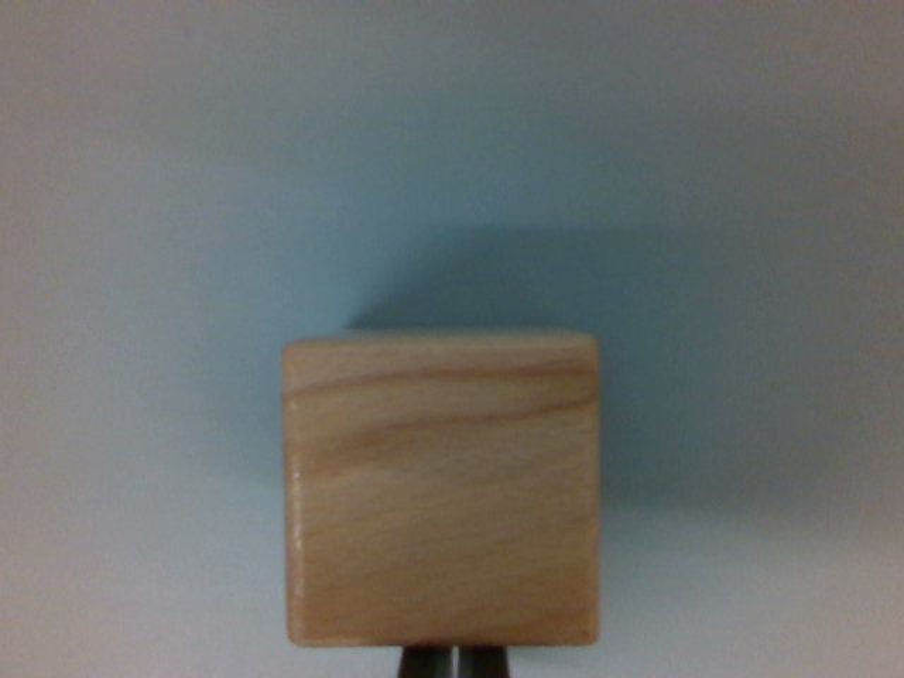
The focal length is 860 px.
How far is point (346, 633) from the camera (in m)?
0.120
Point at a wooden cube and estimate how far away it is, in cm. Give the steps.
Location: (444, 451)
Edges: (286, 490), (598, 488)
Apparent size = √((598 - 286)² + (490 - 488)²) = 312 px
Physical size ≈ 4.3 cm
Depth = focal length × physical size / apparent size = 860 × 4.3 / 312 = 11.9 cm
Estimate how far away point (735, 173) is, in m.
0.157
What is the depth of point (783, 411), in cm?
16.0
